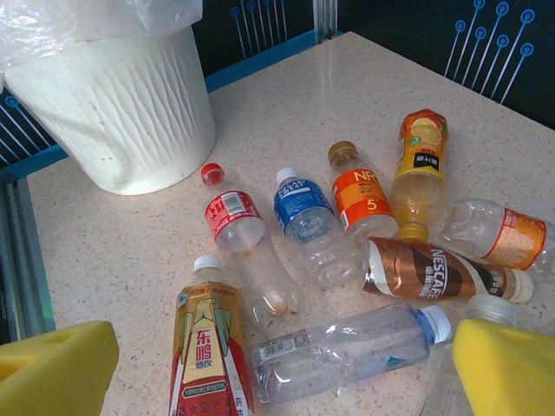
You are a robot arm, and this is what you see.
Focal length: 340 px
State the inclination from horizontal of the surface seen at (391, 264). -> About 25°
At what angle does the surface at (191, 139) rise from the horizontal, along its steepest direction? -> About 86°
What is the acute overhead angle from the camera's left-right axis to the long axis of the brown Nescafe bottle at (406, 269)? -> About 8°
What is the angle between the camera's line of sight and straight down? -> About 39°
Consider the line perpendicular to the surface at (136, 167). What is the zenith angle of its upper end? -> About 86°
